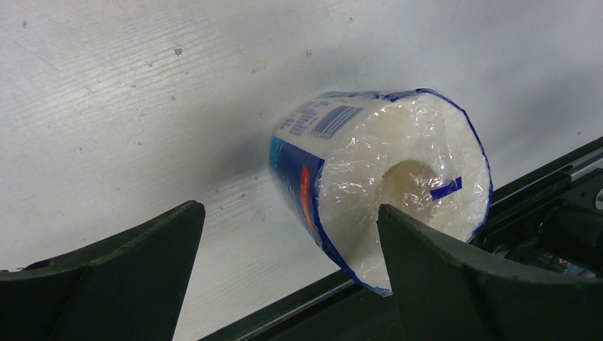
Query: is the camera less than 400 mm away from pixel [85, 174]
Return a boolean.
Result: true
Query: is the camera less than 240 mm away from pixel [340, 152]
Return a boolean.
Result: true
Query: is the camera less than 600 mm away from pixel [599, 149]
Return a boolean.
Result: true
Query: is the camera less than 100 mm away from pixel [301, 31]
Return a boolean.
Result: false
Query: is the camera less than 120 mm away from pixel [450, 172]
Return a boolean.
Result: false
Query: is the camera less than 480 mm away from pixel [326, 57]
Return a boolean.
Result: true
